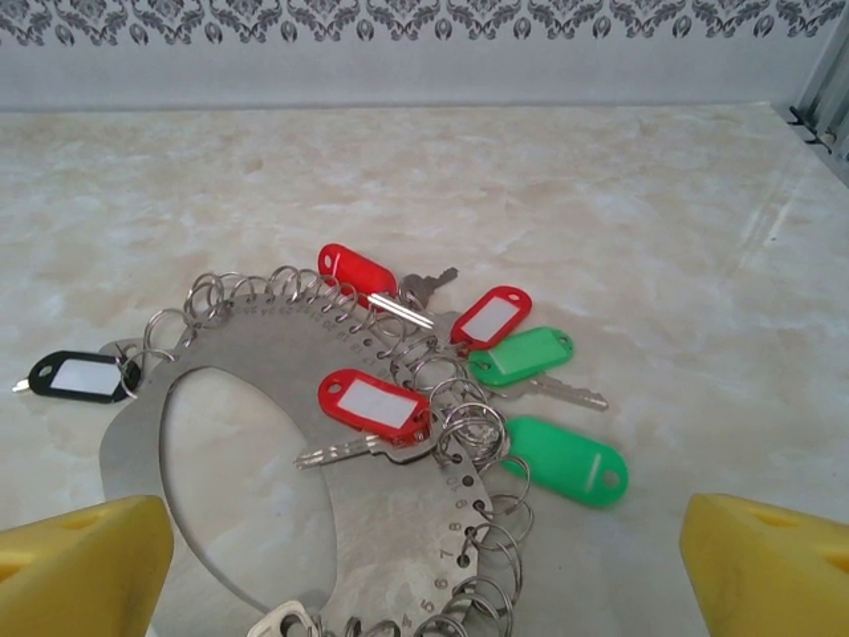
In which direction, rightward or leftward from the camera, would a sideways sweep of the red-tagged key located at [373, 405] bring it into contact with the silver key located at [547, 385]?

Rightward.

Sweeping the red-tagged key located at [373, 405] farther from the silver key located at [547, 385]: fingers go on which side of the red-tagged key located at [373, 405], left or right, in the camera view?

Right.

